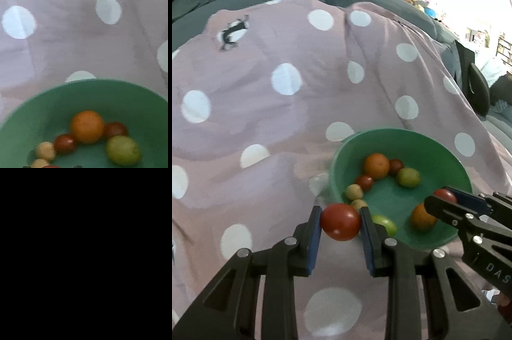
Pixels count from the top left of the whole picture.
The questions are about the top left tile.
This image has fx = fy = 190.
Distance from camera: which is greater, the spot at column 17, row 19 or the spot at column 119, row 85? The spot at column 17, row 19
I need to know which is nearer the camera, the spot at column 60, row 37 or the spot at column 23, row 123. The spot at column 23, row 123
Of the spot at column 143, row 53 and the spot at column 80, row 81, which lies nearer to the camera? The spot at column 80, row 81
What's the spatial distance between the spot at column 80, row 81 and the spot at column 17, row 19? 20.8 cm
